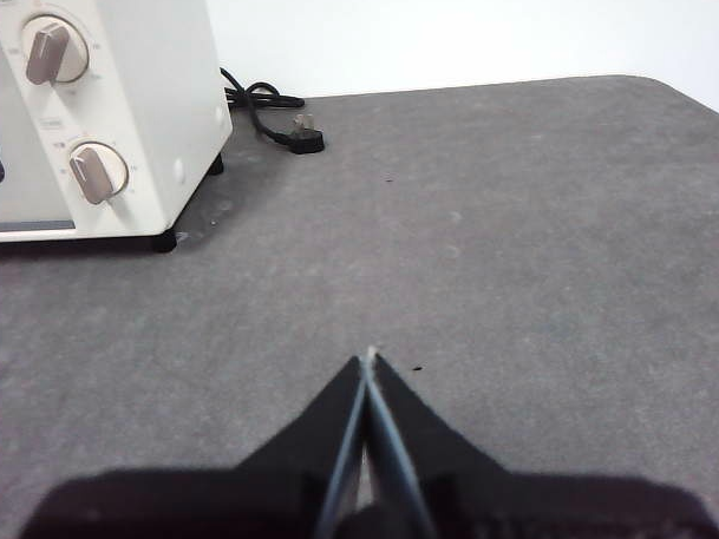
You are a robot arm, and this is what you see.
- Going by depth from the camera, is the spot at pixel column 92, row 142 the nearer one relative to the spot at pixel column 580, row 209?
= Yep
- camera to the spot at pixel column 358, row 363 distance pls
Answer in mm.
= 120
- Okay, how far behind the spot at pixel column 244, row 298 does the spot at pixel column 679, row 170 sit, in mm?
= 118
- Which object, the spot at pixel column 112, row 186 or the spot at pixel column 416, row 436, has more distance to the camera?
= spot at pixel column 112, row 186
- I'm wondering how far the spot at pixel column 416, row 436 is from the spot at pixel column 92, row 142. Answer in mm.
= 325
